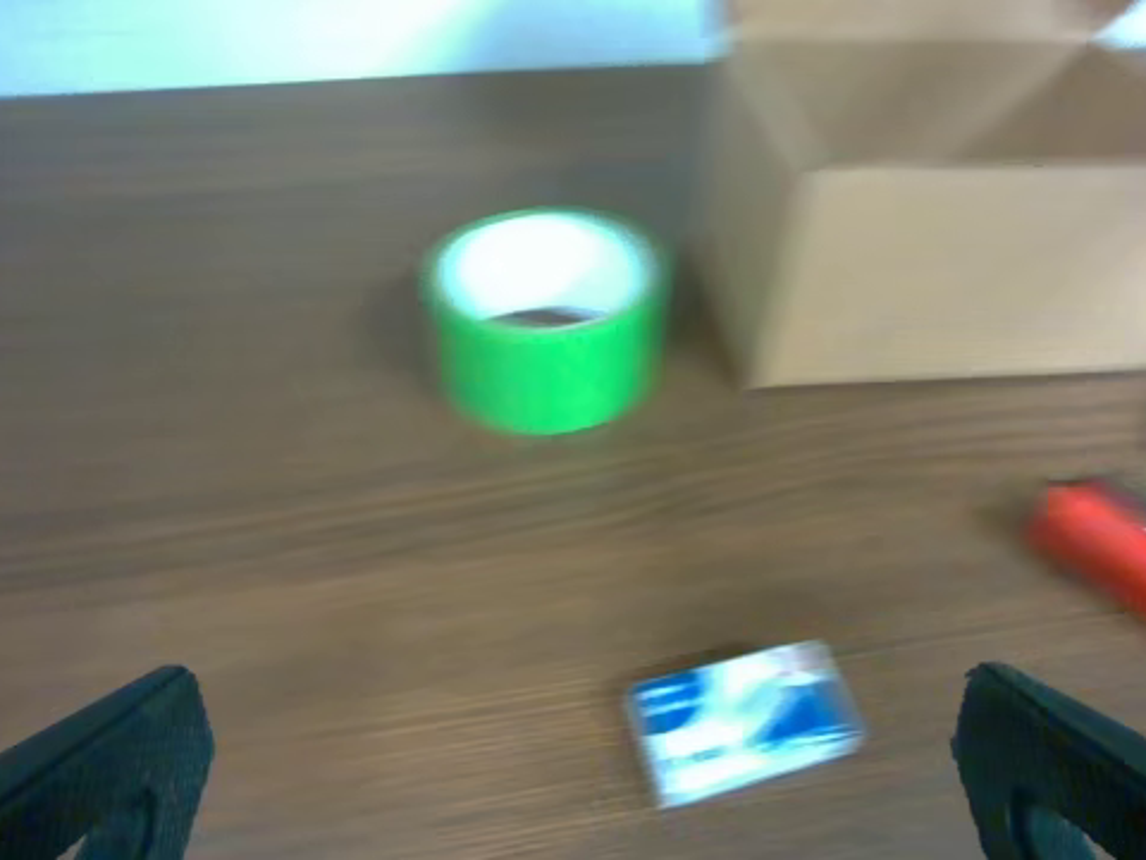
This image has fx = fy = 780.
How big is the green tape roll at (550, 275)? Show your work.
True span ≈ 8.9 cm
Edge pixels: (435, 321), (662, 321)
Span in pixels = 662 - 435 = 227 px
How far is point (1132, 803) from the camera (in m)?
0.067
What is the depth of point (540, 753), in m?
0.224
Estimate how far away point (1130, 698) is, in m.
0.240
